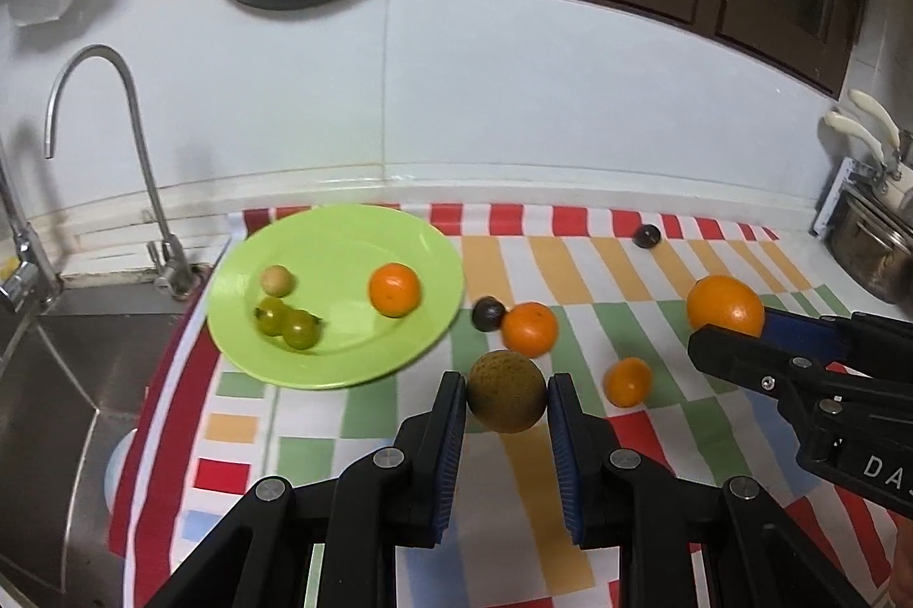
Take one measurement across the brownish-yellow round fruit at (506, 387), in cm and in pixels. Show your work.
True size: about 2.6 cm
Opposite edges: (506, 350), (506, 433)
Size in pixels = 433 - 350 = 83 px
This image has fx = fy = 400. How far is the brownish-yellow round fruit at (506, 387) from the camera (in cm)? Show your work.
Depth = focal length * true size / size in pixels = 400 * 2.6 / 83 = 12.5 cm
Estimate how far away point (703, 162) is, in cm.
46.4
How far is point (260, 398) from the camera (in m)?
0.226
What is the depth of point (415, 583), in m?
0.156
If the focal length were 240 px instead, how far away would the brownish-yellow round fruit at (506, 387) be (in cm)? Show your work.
Depth = focal length * true size / size in pixels = 240 * 2.6 / 83 = 7.5 cm
